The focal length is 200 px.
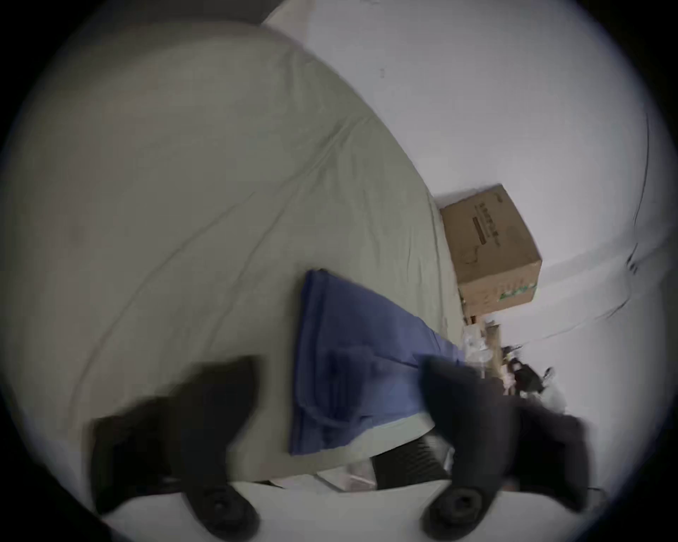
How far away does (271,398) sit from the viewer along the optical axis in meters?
0.124

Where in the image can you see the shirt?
[352, 329]

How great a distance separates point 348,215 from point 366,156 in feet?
0.789

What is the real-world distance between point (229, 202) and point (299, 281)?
92 millimetres

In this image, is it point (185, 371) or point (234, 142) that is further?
point (234, 142)

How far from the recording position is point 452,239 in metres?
1.076

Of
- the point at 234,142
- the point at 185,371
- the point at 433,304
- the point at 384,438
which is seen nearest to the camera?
the point at 185,371

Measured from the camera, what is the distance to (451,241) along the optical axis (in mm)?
1075

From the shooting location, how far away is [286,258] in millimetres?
172

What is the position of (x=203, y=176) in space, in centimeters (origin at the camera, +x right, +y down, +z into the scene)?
(-11.1, -7.9, 12.8)

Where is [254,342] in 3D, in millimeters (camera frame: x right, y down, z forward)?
(-61, 51, 130)

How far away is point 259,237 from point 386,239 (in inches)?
9.33

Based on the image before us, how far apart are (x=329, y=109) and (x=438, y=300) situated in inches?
21.89

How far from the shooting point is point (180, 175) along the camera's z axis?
11.3cm

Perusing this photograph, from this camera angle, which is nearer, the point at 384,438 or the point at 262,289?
the point at 262,289

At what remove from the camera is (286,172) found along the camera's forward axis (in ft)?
0.658

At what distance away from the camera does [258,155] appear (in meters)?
0.177

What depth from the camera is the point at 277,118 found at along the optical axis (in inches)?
8.46
